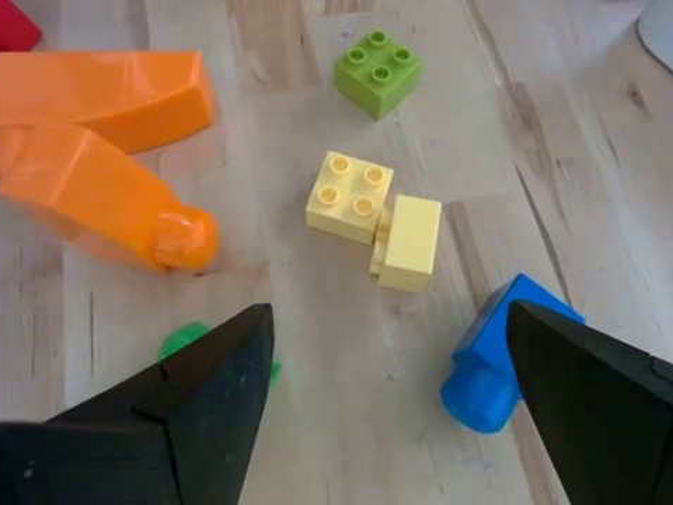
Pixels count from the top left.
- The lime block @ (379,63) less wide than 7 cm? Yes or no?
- yes
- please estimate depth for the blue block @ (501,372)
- That's 16.7 cm.
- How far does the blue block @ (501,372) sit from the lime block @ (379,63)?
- Approximately 15.6 cm.
